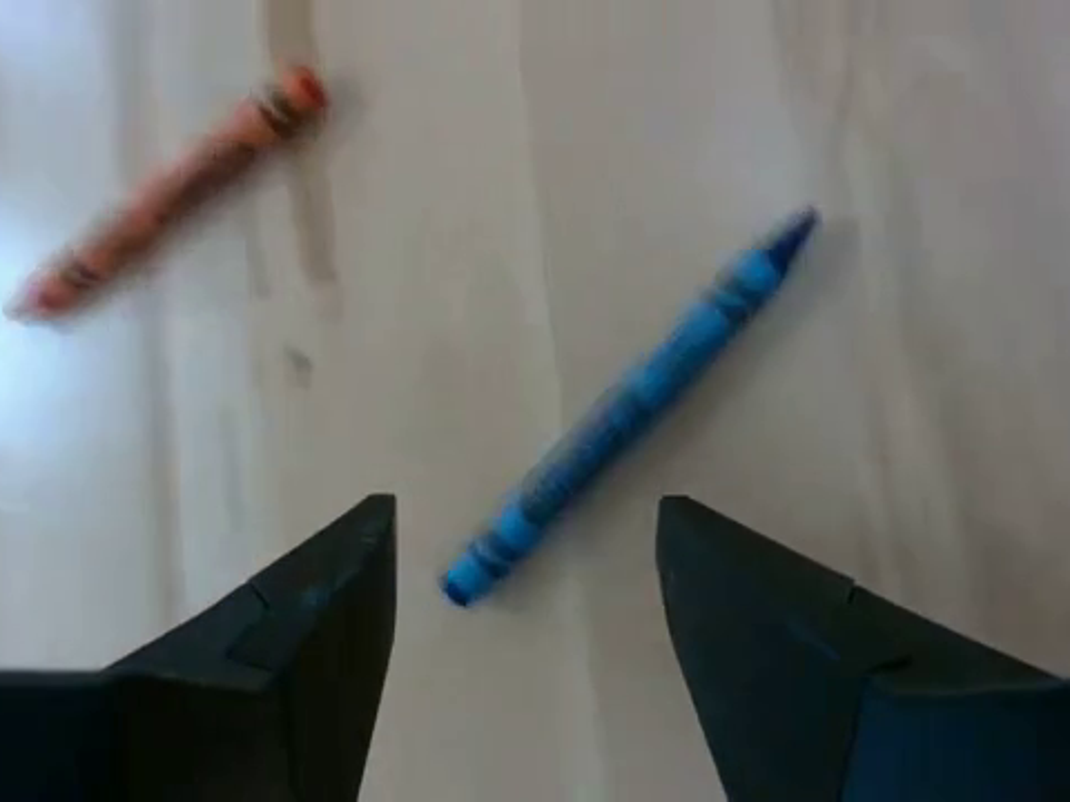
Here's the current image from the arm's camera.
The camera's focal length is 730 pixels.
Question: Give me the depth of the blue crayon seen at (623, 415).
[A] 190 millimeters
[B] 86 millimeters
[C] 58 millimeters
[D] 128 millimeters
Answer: [D]

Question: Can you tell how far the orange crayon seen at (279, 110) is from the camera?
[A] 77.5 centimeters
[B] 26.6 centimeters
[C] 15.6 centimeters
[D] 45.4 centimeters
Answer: [C]

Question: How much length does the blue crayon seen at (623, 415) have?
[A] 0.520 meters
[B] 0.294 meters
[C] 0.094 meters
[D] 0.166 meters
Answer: [C]

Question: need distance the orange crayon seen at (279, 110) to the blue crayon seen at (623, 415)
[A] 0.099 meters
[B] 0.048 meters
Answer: [A]

